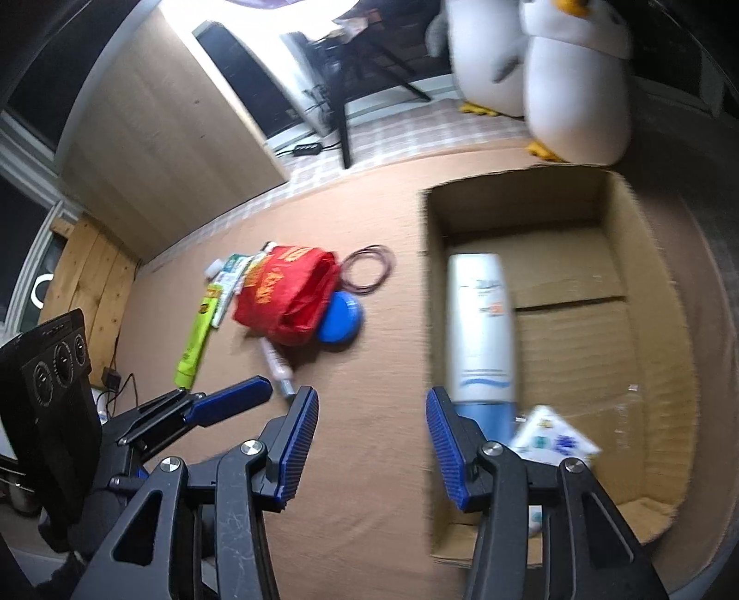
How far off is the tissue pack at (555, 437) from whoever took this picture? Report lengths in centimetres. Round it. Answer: 13 cm
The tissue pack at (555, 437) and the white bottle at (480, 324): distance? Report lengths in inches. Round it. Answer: 4 in
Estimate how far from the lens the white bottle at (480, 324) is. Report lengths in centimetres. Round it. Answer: 18 cm
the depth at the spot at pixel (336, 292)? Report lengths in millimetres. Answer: 265 mm
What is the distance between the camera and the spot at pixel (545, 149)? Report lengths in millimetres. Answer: 228 mm
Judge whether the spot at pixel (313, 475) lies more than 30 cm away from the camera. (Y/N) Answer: N
